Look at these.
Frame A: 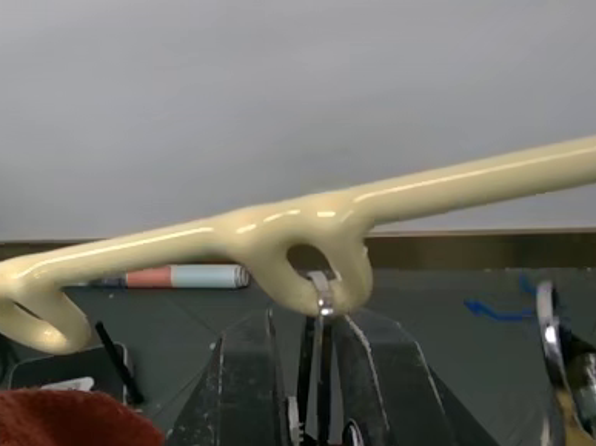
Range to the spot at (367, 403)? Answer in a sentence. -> The estimated depth of the spot at (367, 403) from the camera is 73 millimetres.
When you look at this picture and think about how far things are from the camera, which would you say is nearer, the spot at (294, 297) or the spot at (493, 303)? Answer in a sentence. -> In the comparison between the spot at (294, 297) and the spot at (493, 303), the closer to the camera is the spot at (294, 297).
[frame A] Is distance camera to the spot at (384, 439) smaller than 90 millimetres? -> yes
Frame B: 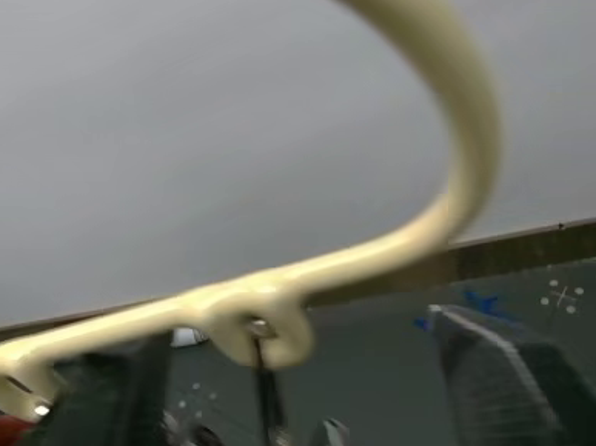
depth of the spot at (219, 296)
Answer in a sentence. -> In this image, the depth of the spot at (219, 296) is roughly 107 millimetres.
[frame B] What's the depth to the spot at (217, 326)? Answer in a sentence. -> From the lens, the spot at (217, 326) is about 106 millimetres away.
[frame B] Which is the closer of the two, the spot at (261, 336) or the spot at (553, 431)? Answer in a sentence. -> Of the spot at (261, 336) and the spot at (553, 431), the one in front from the camera's view is the spot at (553, 431).
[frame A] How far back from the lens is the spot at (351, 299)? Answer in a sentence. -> The distance between the lens and the spot at (351, 299) is 98 millimetres.
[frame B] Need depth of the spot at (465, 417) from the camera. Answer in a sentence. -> Relative to the camera, the spot at (465, 417) sits at a depth of 95 millimetres.
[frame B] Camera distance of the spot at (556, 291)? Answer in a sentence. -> Relative to the camera, the spot at (556, 291) sits at a depth of 1016 millimetres.
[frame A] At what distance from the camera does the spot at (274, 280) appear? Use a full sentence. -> The distance between the camera and the spot at (274, 280) comes out to 98 millimetres.
